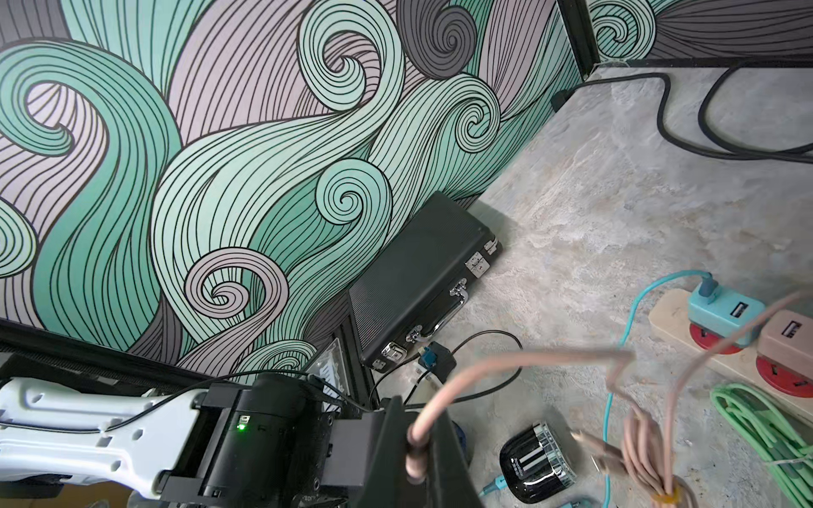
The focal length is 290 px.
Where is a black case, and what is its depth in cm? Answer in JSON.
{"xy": [410, 291], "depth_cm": 48.3}
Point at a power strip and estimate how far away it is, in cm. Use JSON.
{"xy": [670, 311], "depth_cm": 28.7}
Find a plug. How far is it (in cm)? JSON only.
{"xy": [721, 309], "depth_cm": 22.5}
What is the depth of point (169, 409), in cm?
20.8
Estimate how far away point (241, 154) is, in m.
0.458
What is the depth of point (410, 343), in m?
0.490
